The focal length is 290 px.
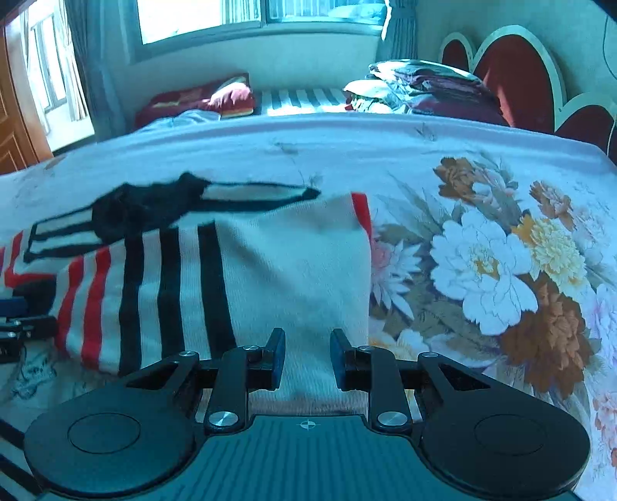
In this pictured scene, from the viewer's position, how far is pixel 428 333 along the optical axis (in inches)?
7.68

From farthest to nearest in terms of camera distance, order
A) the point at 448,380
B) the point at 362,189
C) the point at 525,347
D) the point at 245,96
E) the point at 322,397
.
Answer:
the point at 245,96, the point at 362,189, the point at 525,347, the point at 322,397, the point at 448,380

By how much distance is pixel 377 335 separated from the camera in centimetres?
19.6

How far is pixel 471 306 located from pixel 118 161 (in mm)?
528

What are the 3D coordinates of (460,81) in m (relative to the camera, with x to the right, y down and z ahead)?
(0.589, -0.721, 0.829)

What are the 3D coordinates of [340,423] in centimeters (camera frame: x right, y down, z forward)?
(0.7, 3.4, 5.6)

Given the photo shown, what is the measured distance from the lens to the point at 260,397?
0.160 meters

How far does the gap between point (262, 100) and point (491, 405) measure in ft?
5.582

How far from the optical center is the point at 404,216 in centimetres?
28.4

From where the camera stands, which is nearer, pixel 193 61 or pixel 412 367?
pixel 412 367

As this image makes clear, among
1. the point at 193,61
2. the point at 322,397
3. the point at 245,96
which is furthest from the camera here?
the point at 193,61

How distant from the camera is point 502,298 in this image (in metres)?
0.213

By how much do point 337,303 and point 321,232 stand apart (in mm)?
72

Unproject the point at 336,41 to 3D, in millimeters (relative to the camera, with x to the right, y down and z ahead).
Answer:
(175, -1407, 1381)

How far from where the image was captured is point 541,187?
1.089 ft

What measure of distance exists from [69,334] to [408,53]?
2041 millimetres

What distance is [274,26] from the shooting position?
4.224 ft

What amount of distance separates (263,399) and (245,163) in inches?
11.42

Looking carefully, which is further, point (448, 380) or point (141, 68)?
point (141, 68)

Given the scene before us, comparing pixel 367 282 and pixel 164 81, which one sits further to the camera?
pixel 164 81

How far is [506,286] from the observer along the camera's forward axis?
0.726 feet

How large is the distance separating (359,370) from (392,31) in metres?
1.955

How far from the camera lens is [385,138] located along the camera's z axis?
0.396m
